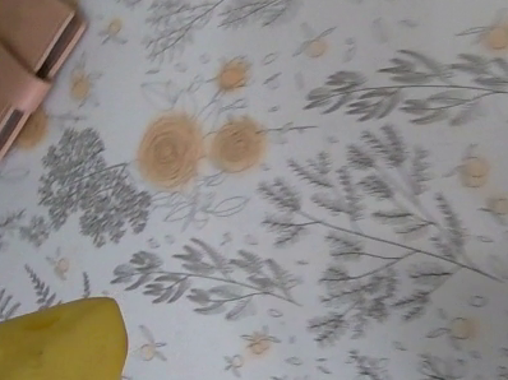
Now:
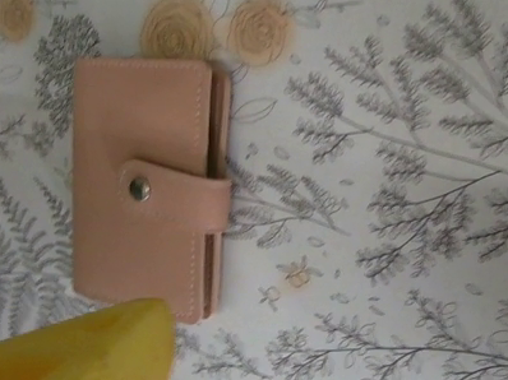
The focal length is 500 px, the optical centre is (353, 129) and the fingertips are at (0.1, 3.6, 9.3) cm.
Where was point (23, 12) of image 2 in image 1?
[38, 124]
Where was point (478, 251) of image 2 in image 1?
[402, 315]
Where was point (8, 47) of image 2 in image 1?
[18, 153]
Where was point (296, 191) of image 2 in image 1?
[261, 271]
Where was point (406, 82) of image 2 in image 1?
[348, 185]
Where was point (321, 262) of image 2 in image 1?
[279, 330]
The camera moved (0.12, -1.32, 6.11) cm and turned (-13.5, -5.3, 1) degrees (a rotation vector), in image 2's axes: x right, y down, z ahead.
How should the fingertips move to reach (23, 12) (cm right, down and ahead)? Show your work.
Match in image 1: (38, 124)
Lens distortion: small
Corrected for the turn = (38, 124) rotated by (13.5, 5.3, -1) degrees = (90, 12)
Disparity in x = 90 - 23 = 67 px
Pixels from centre = 90 - 353 = -263 px
Depth = (focal length * move right - pixels from centre * move ahead) / disparity = (500 * 0.12 - (-263) * 6.11) / 67 = (60 - (-1606.93)) / 67 = 1666.93 / 67 = 24.9 cm
Right of the camera: about -16.7 cm
Down from the camera: about -5.9 cm
From the fingertips = (right, down, depth) - fingertips = (-16.7, -5.9, 24.9) - (0.1, 3.6, 9.3) = (-16.8, -9.5, 15.6) cm
Would closing now pinch that exact spot? no
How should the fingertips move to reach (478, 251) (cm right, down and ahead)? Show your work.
Match in image 1: (402, 315)
Lens distortion: small
Corrected for the turn = (402, 315) rotated by (13.5, 5.3, -1) degrees = (447, 190)
Disparity in y = 190 - 251 = -61 px
Pixels from centre = 190 - 129 = 61 px
Depth = (focal length * move down - pixels from centre * move ahead) / disparity = (500 * (-1.32) - 61 * 6.11) / (-61) = (-660 - 372.71) / (-61) = -1032.71 / (-61) = 16.9 cm
Right of the camera = (x - centre x) * depth / focal length = (478 - 353) * 16.9 / 500 = 4.2 cm
Down from the camera = (y - centre y) * depth / focal length = (251 - 129) * 16.9 / 500 = 4.1 cm
From the fingertips = (right, down, depth) - fingertips = (4.2, 4.1, 16.9) - (0.1, 3.6, 9.3) = (4.1, 0.5, 7.6) cm
Would closing now pinch that exact spot? no
